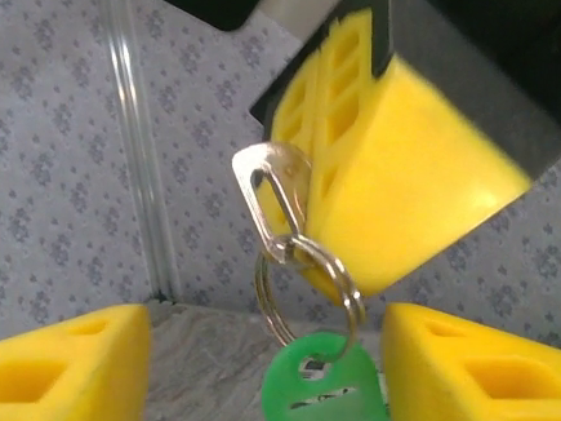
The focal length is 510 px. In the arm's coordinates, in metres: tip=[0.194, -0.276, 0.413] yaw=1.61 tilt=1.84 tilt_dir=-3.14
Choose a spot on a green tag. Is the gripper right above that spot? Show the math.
Green tag: pixel (328, 393)
Where the gripper would land: (264, 332)
Error right in the image ≈ 0.010 m
Error up in the image ≈ -0.005 m
Image right, in the arm's axes = (cos(yaw), sin(yaw)) = (cos(1.61), sin(1.61)) = (-0.039, 0.999)
Image up, in the arm's axes = (-sin(yaw), cos(yaw)) = (-0.999, -0.039)
Move = error right × image right + error up × image up = 0.010 × (-0.039, 0.999) + (-0.005) × (-0.999, -0.039) = (0.005, 0.010) m
Goal = tip + move = (0.194, -0.276) + (0.005, 0.010) = (0.199, -0.266) m
Distance to move = √(0.005² + 0.010²) = 0.011 m
Lined up (within 0.02 m)? 0.011 < 0.02, so yes
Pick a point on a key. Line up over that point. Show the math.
Key: pixel (271, 193)
Where the gripper would land: (264, 332)
Error right in the image ≈ 0.004 m
Error up in the image ≈ 0.009 m
Image right, in the arm's axes = (cos(yaw), sin(yaw)) = (cos(1.61), sin(1.61)) = (-0.039, 0.999)
Image up, in the arm's axes = (-sin(yaw), cos(yaw)) = (-0.999, -0.039)
Move = error right × image right + error up × image up = 0.004 × (-0.039, 0.999) + 0.009 × (-0.999, -0.039) = (-0.009, 0.004) m
Goal = tip + move = (0.194, -0.276) + (-0.009, 0.004) = (0.185, -0.272) m
Distance to move = √((-0.009)² + 0.004²) = 0.010 m
Lined up to begin with (within 0.02 m)? 0.010 < 0.02, so yes
